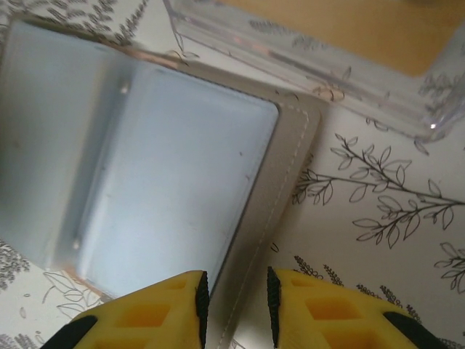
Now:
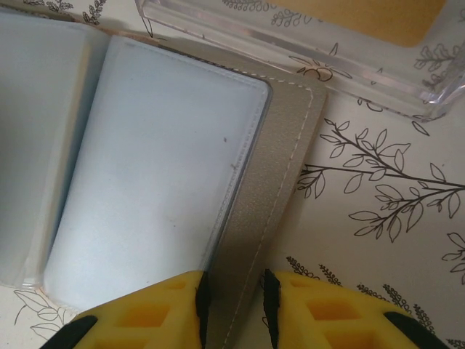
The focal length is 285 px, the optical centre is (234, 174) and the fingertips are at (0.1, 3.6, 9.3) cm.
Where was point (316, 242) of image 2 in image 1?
[322, 244]
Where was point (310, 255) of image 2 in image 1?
[317, 256]
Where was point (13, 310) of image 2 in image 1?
[42, 290]
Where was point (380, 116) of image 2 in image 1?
[385, 135]
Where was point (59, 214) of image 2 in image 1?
[80, 208]
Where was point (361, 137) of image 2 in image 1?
[367, 153]
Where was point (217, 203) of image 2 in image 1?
[233, 210]
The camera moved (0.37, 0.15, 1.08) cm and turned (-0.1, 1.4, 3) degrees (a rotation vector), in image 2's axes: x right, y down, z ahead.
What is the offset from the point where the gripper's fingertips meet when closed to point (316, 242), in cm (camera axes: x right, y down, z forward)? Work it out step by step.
Match in image 1: (322, 244)
Lens distortion: small
Corrected for the turn = (322, 244) rotated by (0.1, -1.4, -3) degrees = (318, 238)
Disparity in y = 238 - 242 = -4 px, too small to triangulate
Depth ~ 8.8 cm
Right of the camera = (x - centre x) * depth / focal length = (316 - 234) * 8.8 / 285 = 2.5 cm
Down from the camera = (y - centre y) * depth / focal length = (242 - 174) * 8.8 / 285 = 2.1 cm
From the fingertips = (right, down, depth) - fingertips = (2.5, 2.1, 8.8) - (0.1, 3.6, 9.3) = (2.4, -1.5, -0.5) cm
Between the fingers? maybe
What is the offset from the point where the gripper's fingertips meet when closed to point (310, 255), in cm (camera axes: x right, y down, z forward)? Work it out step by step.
Match in image 1: (317, 256)
Lens distortion: small
Corrected for the turn = (317, 256) rotated by (0.1, -1.4, -3) degrees = (314, 251)
Disparity in x = 314 - 310 = 4 px, too small to triangulate
Depth ~ 8.9 cm
Right of the camera = (x - centre x) * depth / focal length = (310 - 234) * 8.9 / 285 = 2.4 cm
Down from the camera = (y - centre y) * depth / focal length = (255 - 174) * 8.9 / 285 = 2.5 cm
From the fingertips = (right, down, depth) - fingertips = (2.4, 2.5, 8.9) - (0.1, 3.6, 9.3) = (2.3, -1.1, -0.4) cm
Between the fingers? maybe
